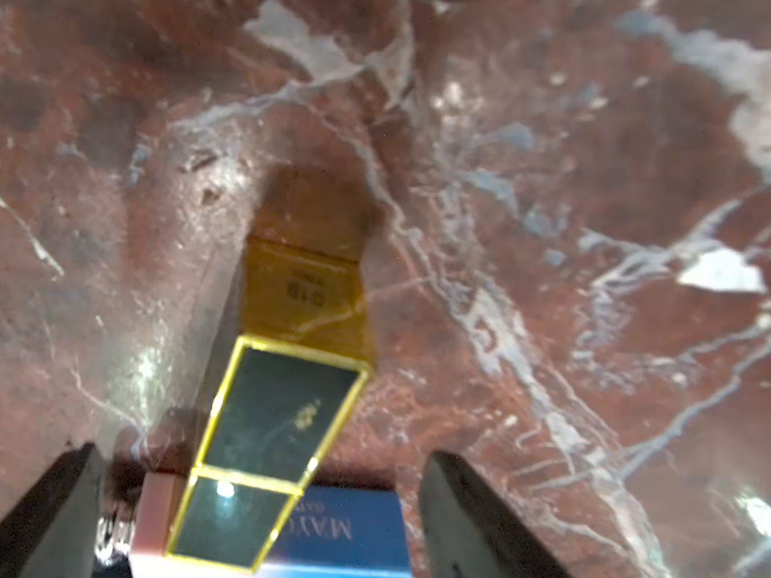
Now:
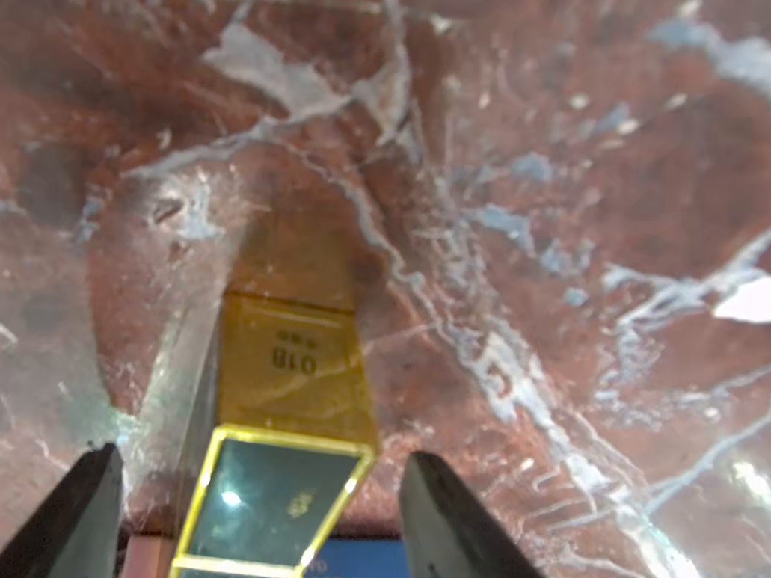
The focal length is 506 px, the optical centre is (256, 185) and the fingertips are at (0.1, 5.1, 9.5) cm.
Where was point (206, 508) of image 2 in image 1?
[222, 418]
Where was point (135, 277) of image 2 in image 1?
[172, 219]
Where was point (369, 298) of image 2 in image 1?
[373, 249]
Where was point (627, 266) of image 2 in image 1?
[599, 231]
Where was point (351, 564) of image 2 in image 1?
[346, 508]
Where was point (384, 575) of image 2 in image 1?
[378, 520]
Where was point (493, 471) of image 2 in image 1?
[480, 425]
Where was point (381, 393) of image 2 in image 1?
[381, 342]
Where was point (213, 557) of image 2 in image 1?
[227, 468]
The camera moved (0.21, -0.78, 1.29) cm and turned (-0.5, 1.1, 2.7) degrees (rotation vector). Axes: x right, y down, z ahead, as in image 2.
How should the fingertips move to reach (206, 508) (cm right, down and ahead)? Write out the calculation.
In image 1: (222, 418)
Lens distortion: small
With the camera's turn undone = (222, 418) rotated by (0.5, -1.1, -2.7) degrees = (223, 415)
Parallax in y = 415 - 508 = -93 px
Pixels from centre = 415 - 185 = 230 px
Depth = (focal length * move down - pixels from centre * move ahead) / parallax = (506 * (-0.78) - 230 * 1.29) / (-93) = (-394.68 - 296.7) / (-93) = -691.38 / (-93) = 7.4 cm
Right of the camera ≈ -0.7 cm
Down from the camera ≈ 4.4 cm
From the fingertips = (right, down, depth) - fingertips = (-0.7, 4.4, 7.4) - (0.1, 5.1, 9.5) = (-0.8, -0.7, -2.1) cm
Would the fingertips close on that exact spot? maybe
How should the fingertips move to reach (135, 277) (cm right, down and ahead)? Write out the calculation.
In image 1: (172, 219)
Lens distortion: small
With the camera's turn undone = (172, 219) rotated by (0.5, -1.1, -2.7) degrees = (164, 219)
Parallax in y = 219 - 277 = -58 px
Pixels from centre = 219 - 185 = 34 px
Depth = (focal length * move down - pixels from centre * move ahead) / parallax = (506 * (-0.78) - 34 * 1.29) / (-58) = (-394.68 - 43.86) / (-58) = -438.54 / (-58) = 7.6 cm
Right of the camera = (x - centre x) * depth / focal length = (135 - 256) * 7.6 / 506 = -1.8 cm
Down from the camera = (y - centre y) * depth / focal length = (277 - 185) * 7.6 / 506 = 1.4 cm
From the fingertips = (right, down, depth) - fingertips = (-1.8, 1.4, 7.6) - (0.1, 5.1, 9.5) = (-1.9, -3.7, -1.9) cm
Would the fingertips close on that exact spot? no
